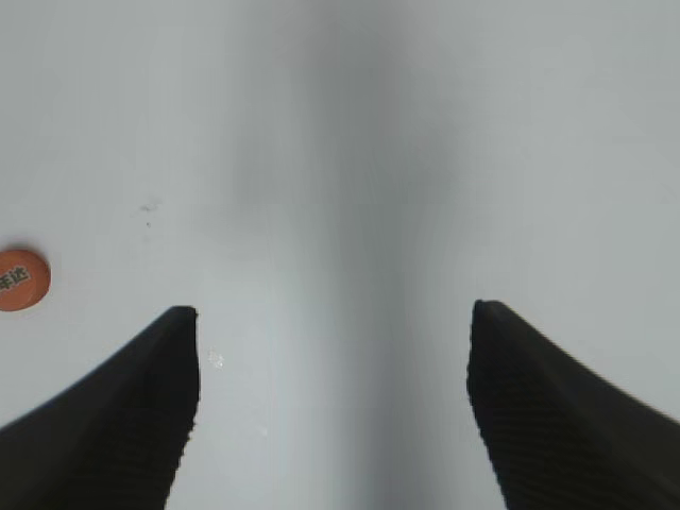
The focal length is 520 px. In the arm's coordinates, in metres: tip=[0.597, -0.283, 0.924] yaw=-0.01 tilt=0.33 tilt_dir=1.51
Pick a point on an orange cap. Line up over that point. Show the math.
Orange cap: pixel (24, 271)
Where the gripper would land: (327, 256)
Offset right in the picture ≈ -0.143 m
Offset up in the picture ≈ -0.003 m
Picture right, in the arm's axes = (cos(yaw), sin(yaw)) = (cos(-0.01), sin(-0.01)) = (1.000, -0.010)
Picture up, in the arm's axes = (-sin(yaw), cos(yaw)) = (0.010, 1.000)
Move = offset right * picture right + offset up * picture up = -0.143 * (1.000, -0.010) + (-0.003) * (0.010, 1.000) = (-0.143, -0.002) m
New position = tip + move = (0.597, -0.283) + (-0.143, -0.002) = (0.454, -0.285) m
Distance to move = sqrt((-0.143)^2 + (-0.002)^2) = 0.143 m
Lined up before the move (within 0.02 m)? 0.143 >= 0.02, so no
